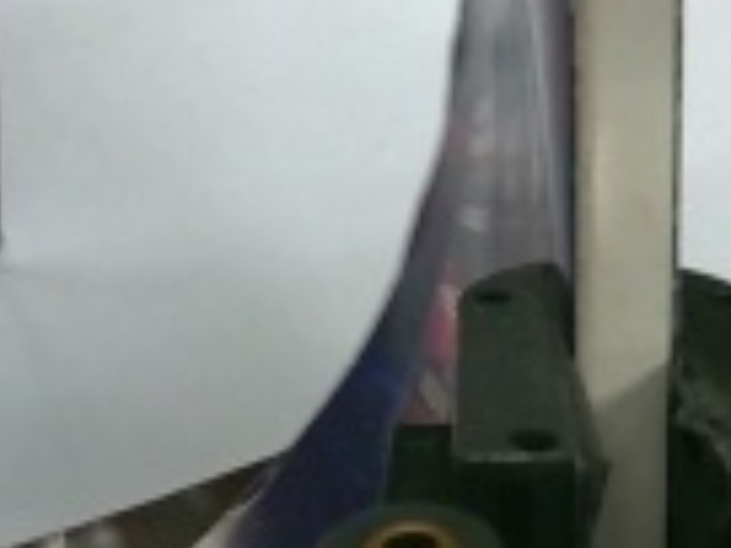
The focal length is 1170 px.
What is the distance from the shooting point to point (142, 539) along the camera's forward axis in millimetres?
273

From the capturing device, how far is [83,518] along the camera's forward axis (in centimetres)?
28.0

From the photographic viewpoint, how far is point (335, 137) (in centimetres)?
37.8

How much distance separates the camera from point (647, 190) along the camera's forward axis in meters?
0.089

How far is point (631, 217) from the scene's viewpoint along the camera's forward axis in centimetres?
8.9

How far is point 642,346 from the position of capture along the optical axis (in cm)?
9.0

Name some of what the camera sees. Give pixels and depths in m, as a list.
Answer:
- magazine (620, 40): 0.088 m

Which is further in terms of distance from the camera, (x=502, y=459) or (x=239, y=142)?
(x=239, y=142)

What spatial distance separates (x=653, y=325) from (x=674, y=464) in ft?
0.036

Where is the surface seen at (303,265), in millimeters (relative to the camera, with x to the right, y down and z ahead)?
(-17, -2, 342)

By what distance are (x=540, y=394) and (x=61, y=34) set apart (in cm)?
32.7

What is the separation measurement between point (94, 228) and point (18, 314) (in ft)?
0.116

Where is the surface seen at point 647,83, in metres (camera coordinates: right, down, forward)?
(0.022, -0.015, 0.088)

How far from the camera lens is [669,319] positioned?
0.296ft

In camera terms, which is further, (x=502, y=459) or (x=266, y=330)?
(x=266, y=330)

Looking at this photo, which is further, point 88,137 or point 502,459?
point 88,137

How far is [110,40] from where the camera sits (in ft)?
1.265
